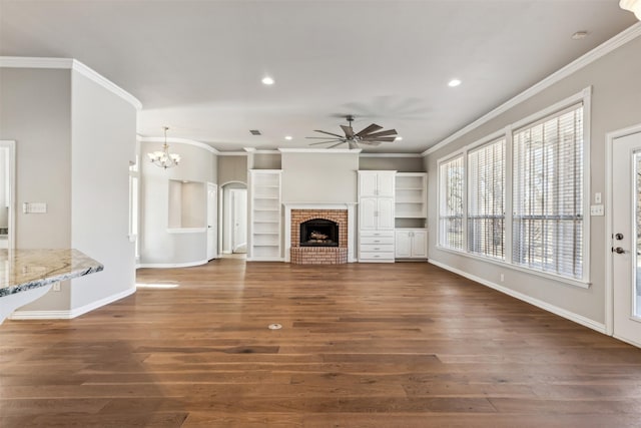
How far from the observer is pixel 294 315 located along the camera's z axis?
363cm

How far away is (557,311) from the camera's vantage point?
145 inches

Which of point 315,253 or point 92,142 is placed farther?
point 315,253

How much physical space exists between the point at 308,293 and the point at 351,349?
6.71ft

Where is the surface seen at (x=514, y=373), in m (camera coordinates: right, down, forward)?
(1.48, 1.22, 2.31)

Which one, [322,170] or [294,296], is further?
[322,170]

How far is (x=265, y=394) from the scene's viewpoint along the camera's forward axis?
202cm

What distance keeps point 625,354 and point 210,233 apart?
7950 millimetres

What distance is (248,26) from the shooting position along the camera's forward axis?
112 inches

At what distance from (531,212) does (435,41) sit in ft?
8.93

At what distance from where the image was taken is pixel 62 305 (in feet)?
11.5

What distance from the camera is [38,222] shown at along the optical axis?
3.50 metres

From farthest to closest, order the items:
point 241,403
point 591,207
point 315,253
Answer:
point 315,253
point 591,207
point 241,403

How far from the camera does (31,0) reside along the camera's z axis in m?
2.54

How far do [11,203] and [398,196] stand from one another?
298 inches

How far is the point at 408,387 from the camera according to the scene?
6.94 feet

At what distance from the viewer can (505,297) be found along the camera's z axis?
448cm

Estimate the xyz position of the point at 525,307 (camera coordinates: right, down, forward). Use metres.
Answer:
(2.70, 1.23, 3.97)

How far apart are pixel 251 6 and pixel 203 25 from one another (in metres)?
0.58

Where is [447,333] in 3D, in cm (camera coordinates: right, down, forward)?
(130, 122, 310)

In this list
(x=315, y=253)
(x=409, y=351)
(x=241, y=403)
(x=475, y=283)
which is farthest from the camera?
(x=315, y=253)

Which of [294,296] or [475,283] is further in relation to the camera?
[475,283]

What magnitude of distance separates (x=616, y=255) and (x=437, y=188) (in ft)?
15.2
